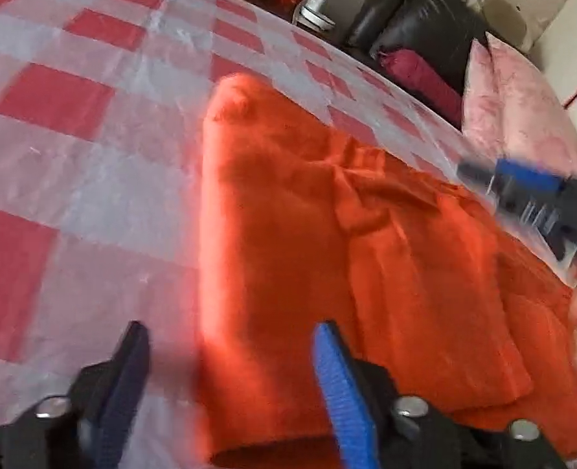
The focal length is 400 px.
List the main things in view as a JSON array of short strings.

["orange-red cloth", "checked surface", "gripper parts", "black item", "dark red item", "pale pink fabric"]

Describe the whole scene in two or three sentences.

A bright orange-red cloth lies partly folded on a surface with a red and pale checked pattern. Dark and blue gripper parts show at the bottom and right edges. Behind the cloth are a black item, a dark red item and some pale pink fabric.

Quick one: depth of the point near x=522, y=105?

Approx. 97.4 centimeters.

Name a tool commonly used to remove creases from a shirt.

A clothes iron

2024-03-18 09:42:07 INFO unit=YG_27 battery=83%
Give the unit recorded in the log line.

YG_27

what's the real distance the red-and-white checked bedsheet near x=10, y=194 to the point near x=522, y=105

Approx. 121.4 centimeters.

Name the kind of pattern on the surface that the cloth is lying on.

Red and pale checks

